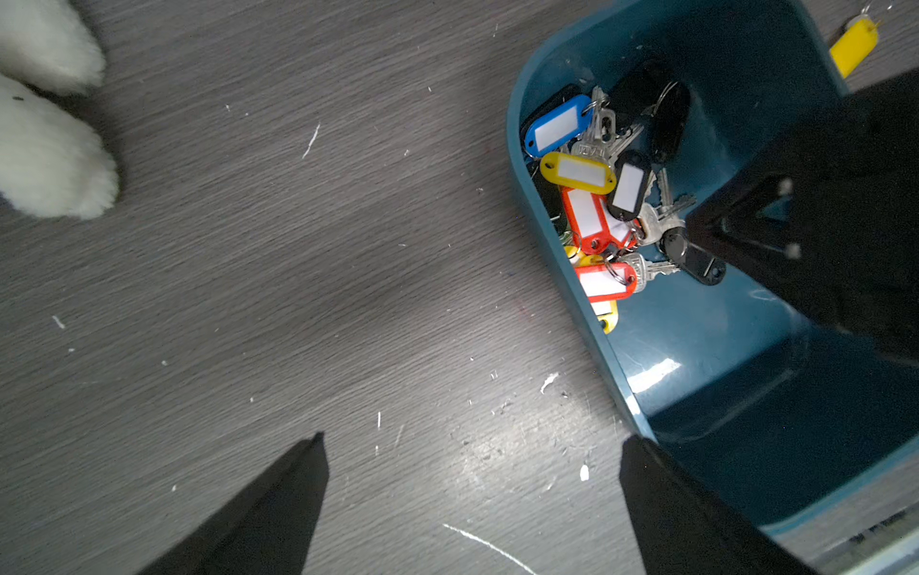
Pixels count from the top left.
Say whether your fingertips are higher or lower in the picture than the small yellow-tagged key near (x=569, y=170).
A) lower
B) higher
A

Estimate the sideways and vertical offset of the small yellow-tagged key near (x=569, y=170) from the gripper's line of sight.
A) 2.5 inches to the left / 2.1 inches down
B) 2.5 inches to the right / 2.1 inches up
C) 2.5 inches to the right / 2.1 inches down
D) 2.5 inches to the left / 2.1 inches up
B

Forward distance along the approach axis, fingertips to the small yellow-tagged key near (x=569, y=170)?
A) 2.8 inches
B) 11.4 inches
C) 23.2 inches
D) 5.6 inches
D

